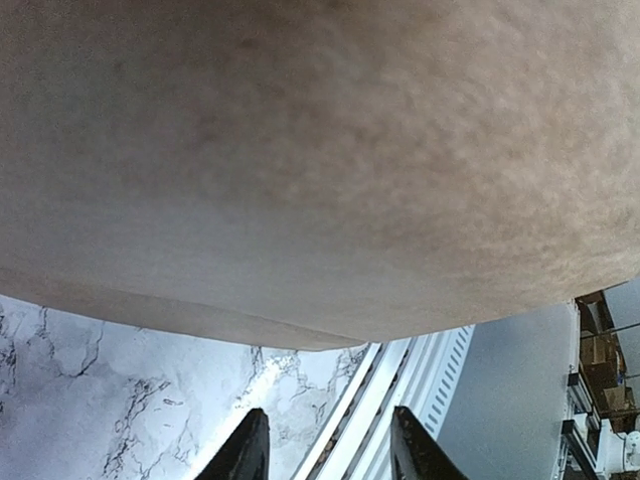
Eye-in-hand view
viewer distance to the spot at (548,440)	0.42 meters
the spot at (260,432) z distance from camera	0.08 meters
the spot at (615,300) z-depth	2.18 meters
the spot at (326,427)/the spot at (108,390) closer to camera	the spot at (108,390)
